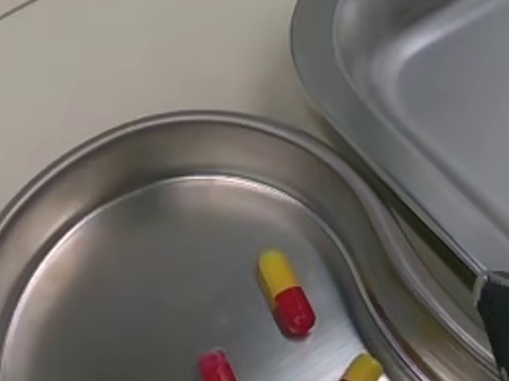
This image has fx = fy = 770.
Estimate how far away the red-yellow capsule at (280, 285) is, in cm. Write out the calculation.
Real span ≈ 2.3 cm
Endpoints: (264, 252), (305, 334)
Apparent span = √((305 − 264)² + (334 − 252)²) = 92 px
Depth = focal length × real span / apparent span = 770 × 2.3 / 92 = 19.2 cm
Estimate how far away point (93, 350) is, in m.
0.194
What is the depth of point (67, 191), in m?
0.202
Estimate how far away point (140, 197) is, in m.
0.210
